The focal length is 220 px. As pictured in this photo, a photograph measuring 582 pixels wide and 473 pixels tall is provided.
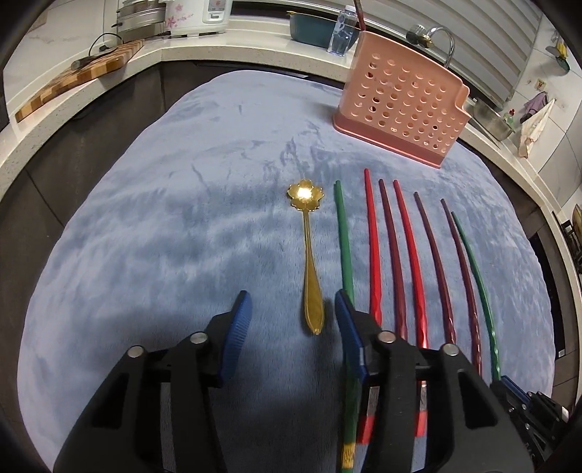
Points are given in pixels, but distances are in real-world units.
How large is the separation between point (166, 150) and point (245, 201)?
0.372 ft

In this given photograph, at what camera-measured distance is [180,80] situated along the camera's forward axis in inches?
16.83

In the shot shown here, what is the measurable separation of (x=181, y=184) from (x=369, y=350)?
0.171m

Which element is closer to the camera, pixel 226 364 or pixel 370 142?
pixel 226 364

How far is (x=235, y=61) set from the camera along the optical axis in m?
0.386

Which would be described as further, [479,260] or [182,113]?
[182,113]

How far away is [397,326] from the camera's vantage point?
130mm

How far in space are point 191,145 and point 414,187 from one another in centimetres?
24.5

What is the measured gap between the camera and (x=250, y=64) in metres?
0.395

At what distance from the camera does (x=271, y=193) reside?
174 millimetres

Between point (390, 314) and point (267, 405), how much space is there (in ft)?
0.316

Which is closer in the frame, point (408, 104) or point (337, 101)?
point (408, 104)

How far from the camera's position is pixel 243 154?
0.646 ft

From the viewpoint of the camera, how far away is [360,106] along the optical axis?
0.238 meters

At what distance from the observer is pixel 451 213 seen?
21.4 cm

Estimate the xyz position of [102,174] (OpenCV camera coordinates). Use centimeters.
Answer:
(-40.6, -13.5, 34.1)

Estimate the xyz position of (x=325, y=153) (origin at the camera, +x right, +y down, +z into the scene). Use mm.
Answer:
(35, -86, 221)
